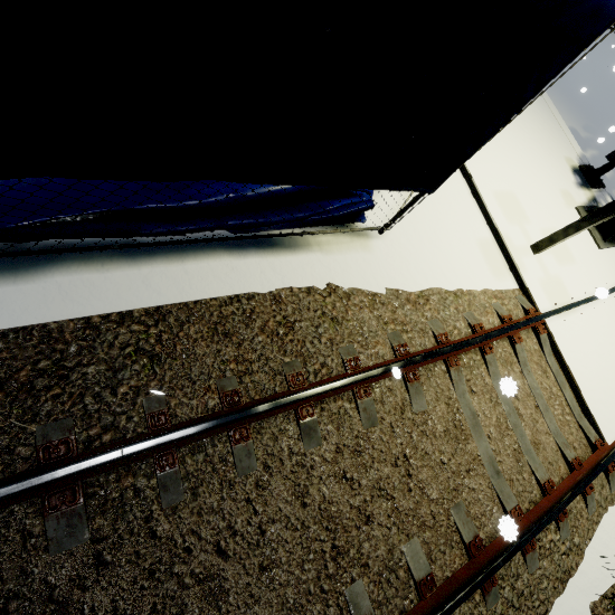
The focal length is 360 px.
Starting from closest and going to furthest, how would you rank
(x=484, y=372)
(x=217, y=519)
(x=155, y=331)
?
(x=217, y=519) < (x=155, y=331) < (x=484, y=372)

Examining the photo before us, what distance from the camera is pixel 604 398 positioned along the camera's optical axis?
216 inches

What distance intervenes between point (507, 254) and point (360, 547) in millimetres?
5016

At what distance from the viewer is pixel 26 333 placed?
9.45 feet

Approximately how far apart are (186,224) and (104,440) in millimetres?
2056

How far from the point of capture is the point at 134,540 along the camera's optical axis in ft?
8.62

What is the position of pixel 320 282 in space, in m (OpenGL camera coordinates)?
(0.16, 0.30, -4.22)

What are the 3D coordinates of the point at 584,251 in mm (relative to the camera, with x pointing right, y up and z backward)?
(5681, 1165, -7027)

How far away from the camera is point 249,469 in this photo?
308 cm

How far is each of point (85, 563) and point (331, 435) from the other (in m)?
2.01

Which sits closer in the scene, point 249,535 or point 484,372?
point 249,535

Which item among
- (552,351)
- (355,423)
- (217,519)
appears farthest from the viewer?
(552,351)

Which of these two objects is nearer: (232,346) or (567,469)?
(232,346)

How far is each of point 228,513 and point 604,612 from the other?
15.6 feet

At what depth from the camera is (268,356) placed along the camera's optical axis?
3512 mm

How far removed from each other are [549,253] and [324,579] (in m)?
6.41

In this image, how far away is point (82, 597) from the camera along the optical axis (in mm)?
2430

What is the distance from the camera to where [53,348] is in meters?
2.90

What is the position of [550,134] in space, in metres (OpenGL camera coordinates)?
(6.12, 4.35, -8.55)

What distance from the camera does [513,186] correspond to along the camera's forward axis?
6.77m

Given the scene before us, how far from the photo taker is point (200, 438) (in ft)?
9.74

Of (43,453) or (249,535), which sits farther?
(249,535)

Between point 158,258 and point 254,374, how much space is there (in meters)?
1.46
